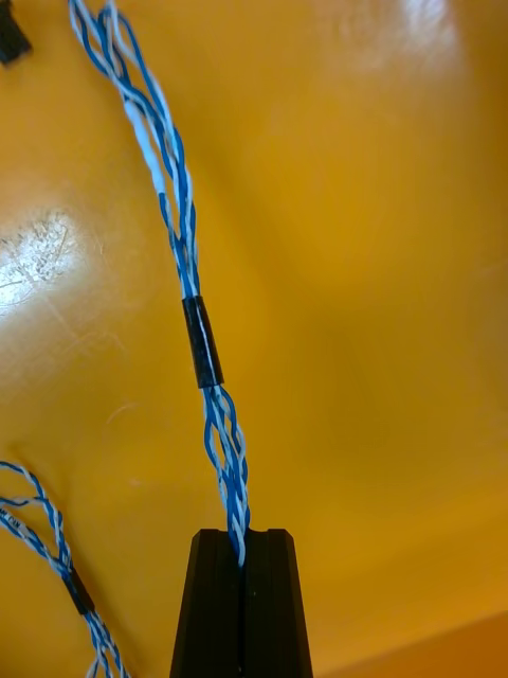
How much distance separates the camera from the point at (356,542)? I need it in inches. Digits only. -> 5.8
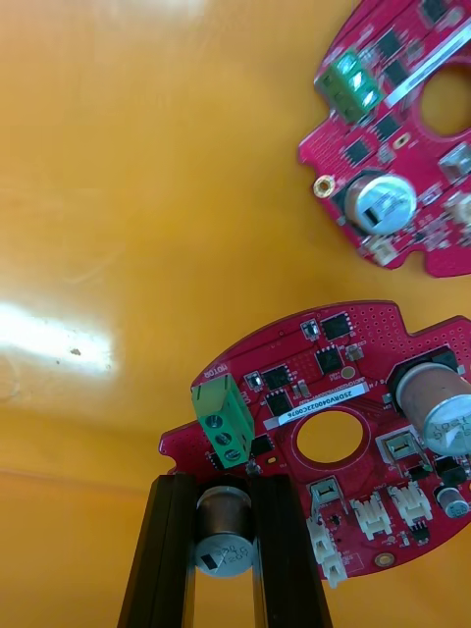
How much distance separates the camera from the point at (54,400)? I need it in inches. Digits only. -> 6.4
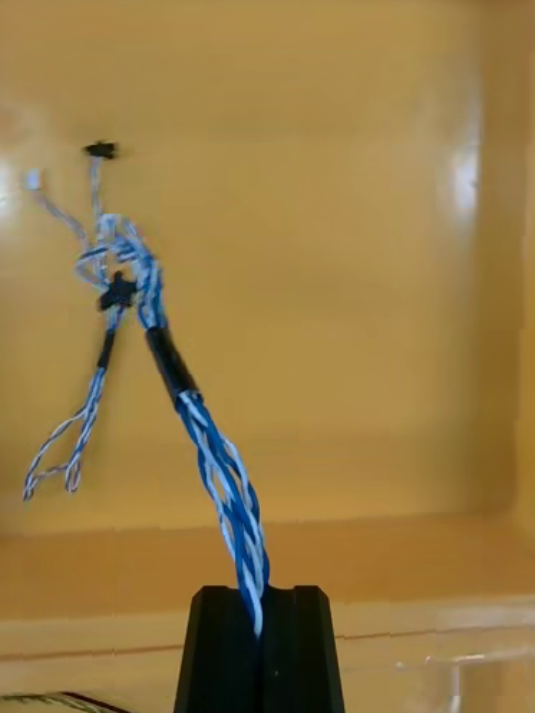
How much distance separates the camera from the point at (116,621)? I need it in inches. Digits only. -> 9.3
